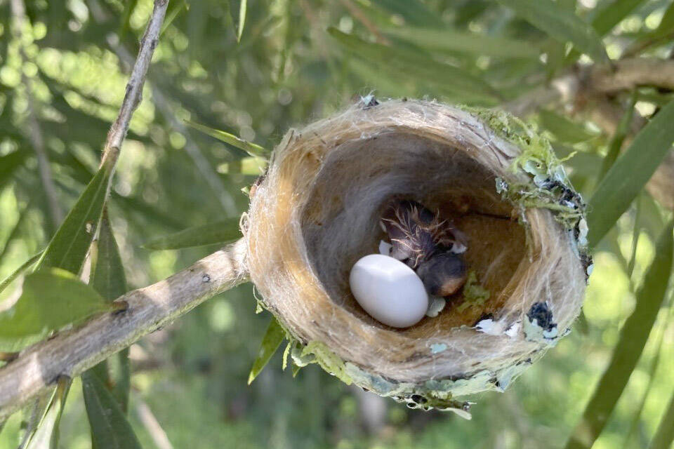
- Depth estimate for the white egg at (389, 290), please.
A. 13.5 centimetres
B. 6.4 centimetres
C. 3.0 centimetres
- A.
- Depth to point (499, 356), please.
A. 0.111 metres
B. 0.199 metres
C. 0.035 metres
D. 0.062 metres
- A.
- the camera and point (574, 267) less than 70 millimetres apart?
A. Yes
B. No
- B.
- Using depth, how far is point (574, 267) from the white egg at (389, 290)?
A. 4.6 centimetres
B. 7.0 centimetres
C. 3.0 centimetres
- C.
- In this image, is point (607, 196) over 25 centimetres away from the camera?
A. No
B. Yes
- A.
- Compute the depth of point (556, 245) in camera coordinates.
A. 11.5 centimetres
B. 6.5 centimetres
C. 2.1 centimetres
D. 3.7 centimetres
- A.
